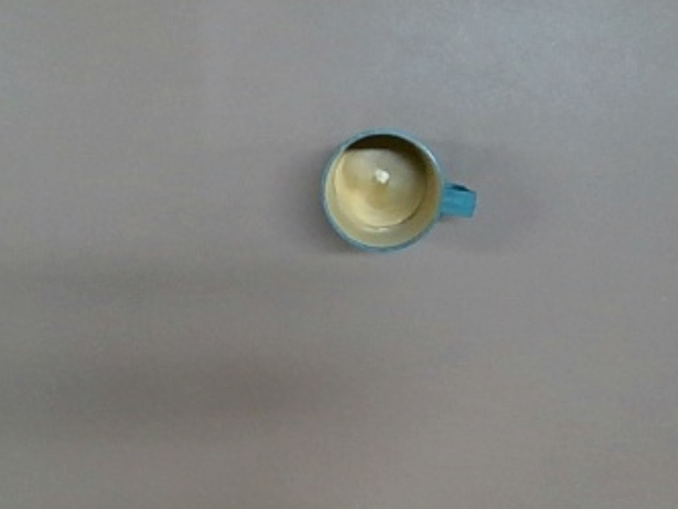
### Is the cup too wide to fit between gripper fingers opened all the way to 0.06 m? Answer yes or no.
yes

### Which way does the handle need to move, left or right, to be horizontally centred in the photo?
left

